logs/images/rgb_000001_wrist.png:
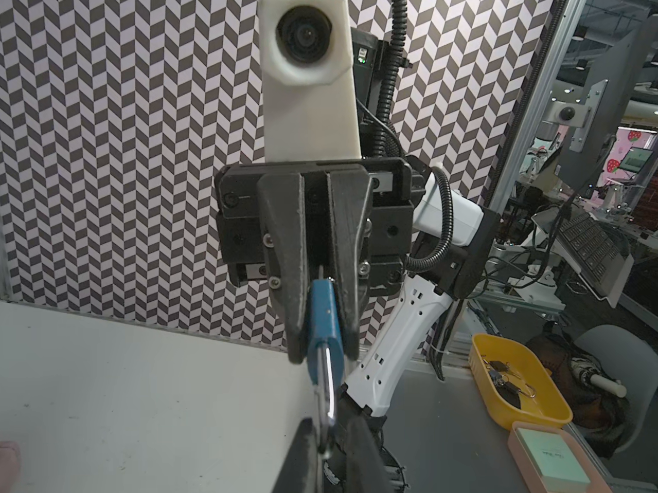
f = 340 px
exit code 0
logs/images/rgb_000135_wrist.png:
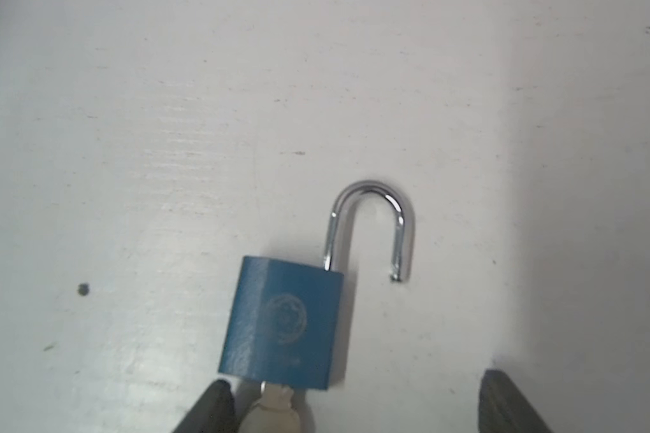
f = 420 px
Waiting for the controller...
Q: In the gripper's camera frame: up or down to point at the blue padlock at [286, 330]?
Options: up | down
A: up
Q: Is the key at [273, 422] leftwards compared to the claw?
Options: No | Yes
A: Yes
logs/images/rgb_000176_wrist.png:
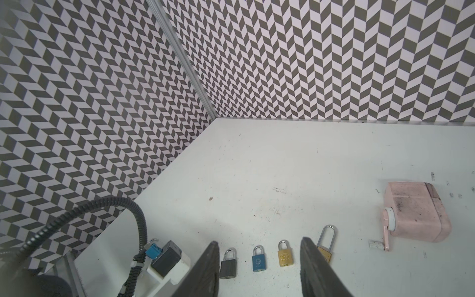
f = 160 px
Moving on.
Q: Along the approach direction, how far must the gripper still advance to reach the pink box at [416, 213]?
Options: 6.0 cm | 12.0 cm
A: 12.0 cm
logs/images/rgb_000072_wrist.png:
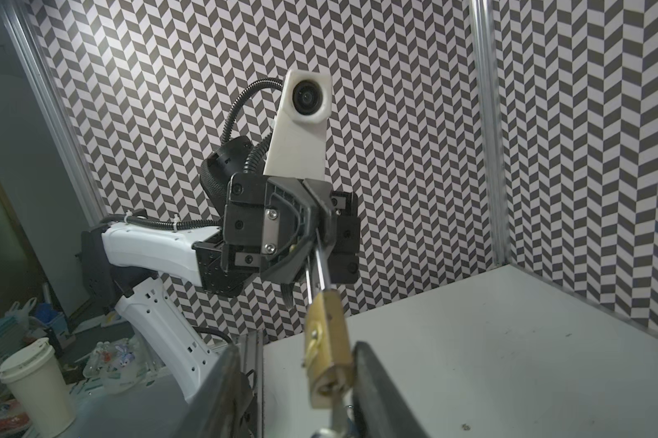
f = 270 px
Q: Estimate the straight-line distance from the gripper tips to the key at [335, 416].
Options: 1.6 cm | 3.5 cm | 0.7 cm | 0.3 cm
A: 3.5 cm
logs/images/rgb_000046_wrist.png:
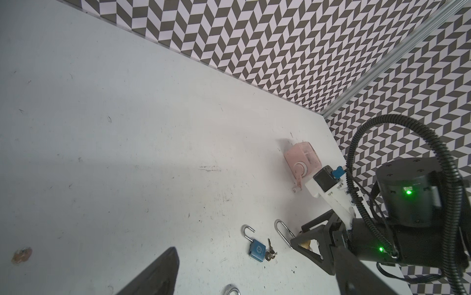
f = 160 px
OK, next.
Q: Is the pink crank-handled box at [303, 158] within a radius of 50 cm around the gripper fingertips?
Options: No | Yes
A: Yes
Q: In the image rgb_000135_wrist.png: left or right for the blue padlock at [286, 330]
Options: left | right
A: left
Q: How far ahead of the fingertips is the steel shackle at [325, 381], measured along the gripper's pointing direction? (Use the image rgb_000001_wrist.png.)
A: 0.7 cm.
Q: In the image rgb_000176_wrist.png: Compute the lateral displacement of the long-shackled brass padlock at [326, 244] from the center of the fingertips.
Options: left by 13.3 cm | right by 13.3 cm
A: right by 13.3 cm
